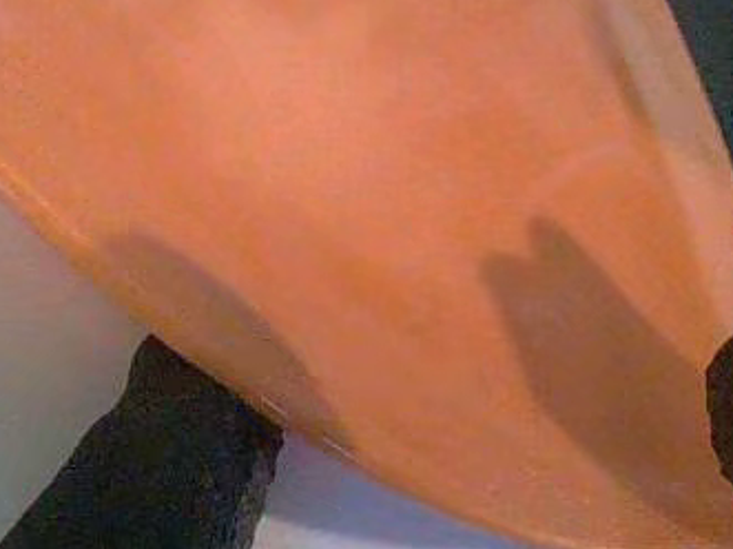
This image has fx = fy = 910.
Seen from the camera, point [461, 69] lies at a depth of 17.5 centimetres.
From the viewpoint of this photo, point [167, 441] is 7.5 centimetres away.
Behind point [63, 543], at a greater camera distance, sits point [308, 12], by 7.7 centimetres.
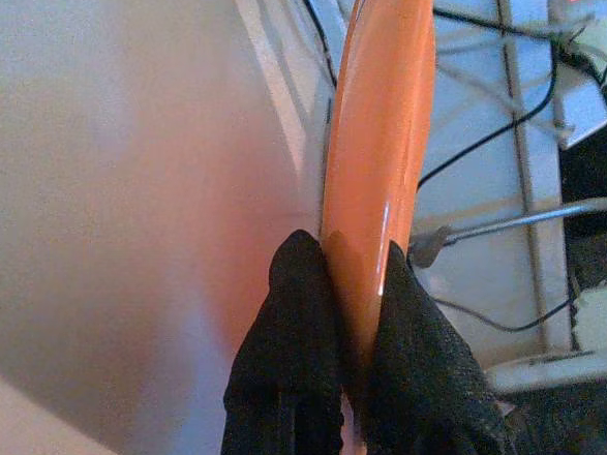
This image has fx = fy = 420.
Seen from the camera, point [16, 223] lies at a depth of 8.2 centimetres.
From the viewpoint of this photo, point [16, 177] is 8.4 centimetres away.
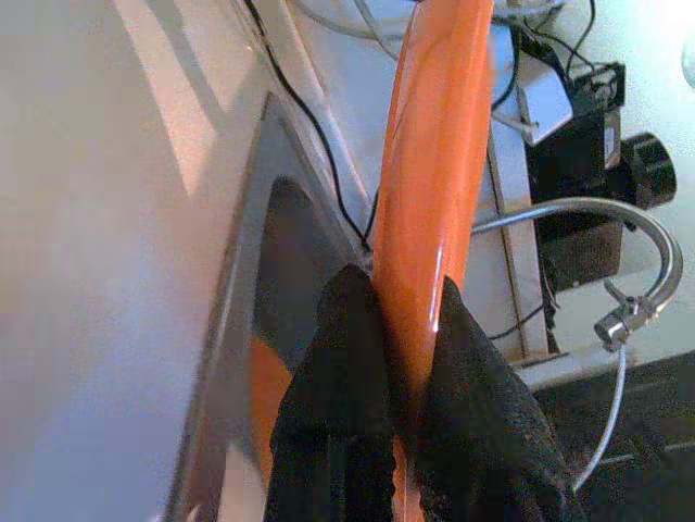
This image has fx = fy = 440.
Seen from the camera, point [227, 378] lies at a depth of 19.5 centimetres.
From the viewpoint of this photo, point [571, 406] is 66.0 centimetres away.
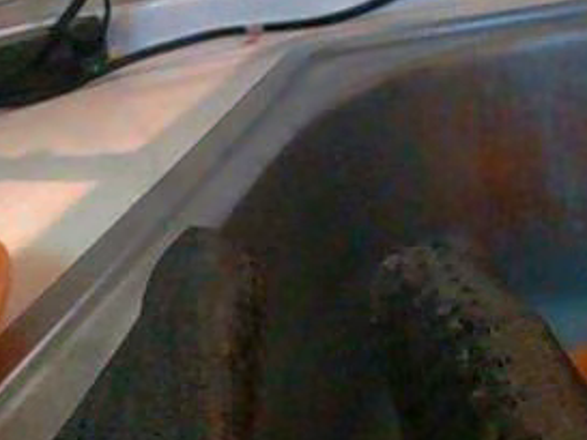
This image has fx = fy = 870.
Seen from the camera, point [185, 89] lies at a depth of 45.7 centimetres.
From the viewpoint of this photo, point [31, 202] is 34.6 centimetres away.
